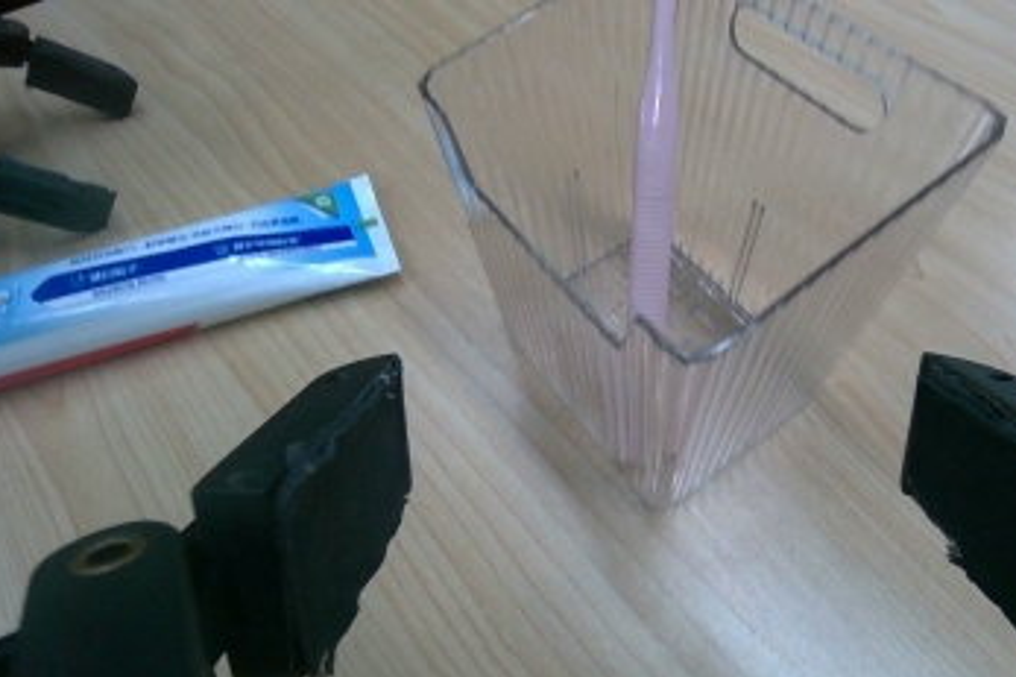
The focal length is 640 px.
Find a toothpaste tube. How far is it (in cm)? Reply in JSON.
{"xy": [136, 294], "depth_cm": 23.0}
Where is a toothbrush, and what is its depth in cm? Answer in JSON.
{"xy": [657, 174], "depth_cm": 19.5}
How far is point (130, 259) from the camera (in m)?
0.235
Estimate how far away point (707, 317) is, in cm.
24.7
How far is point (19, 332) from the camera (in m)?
0.220
